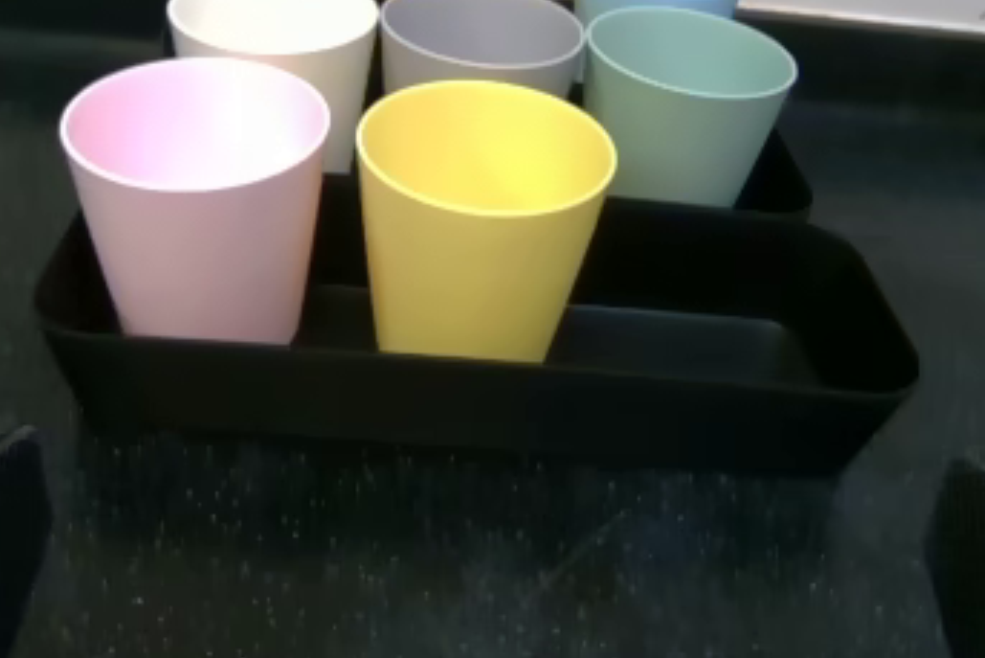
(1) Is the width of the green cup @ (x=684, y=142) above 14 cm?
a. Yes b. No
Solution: b. No
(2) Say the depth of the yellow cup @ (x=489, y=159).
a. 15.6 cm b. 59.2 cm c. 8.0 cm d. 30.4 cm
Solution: d. 30.4 cm
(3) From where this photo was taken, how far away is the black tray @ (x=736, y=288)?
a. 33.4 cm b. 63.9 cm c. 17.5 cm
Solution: a. 33.4 cm
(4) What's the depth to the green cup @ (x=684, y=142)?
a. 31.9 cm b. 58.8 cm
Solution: a. 31.9 cm
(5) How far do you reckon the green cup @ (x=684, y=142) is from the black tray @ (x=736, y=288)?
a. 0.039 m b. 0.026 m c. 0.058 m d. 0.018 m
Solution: c. 0.058 m
